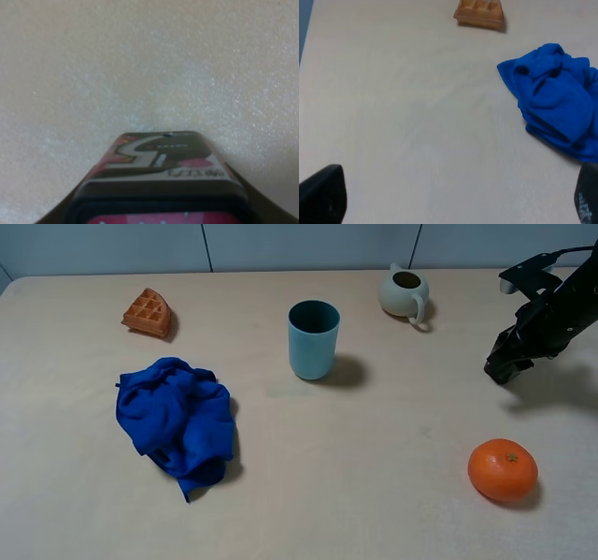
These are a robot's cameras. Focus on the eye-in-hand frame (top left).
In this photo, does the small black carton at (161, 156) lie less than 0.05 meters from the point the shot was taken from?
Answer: No.
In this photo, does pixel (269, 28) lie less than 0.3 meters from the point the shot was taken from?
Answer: Yes.
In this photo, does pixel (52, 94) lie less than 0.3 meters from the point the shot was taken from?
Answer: Yes.
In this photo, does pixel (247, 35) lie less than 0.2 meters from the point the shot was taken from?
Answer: Yes.
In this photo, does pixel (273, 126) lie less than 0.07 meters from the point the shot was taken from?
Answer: No.
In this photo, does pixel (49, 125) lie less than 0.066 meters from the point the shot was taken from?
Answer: No.
